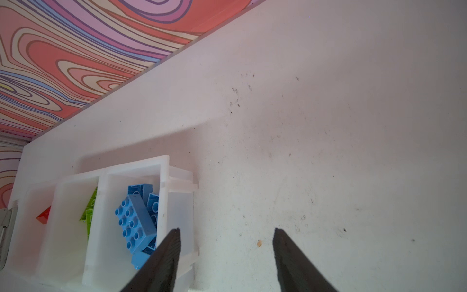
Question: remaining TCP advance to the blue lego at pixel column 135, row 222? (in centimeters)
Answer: 8.4 centimeters forward.

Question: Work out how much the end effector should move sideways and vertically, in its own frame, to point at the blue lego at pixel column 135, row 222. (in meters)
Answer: In the tool frame, pointing the fingers straight at the blue lego at pixel column 135, row 222 calls for a shift of 0.111 meters left and 0.088 meters down.

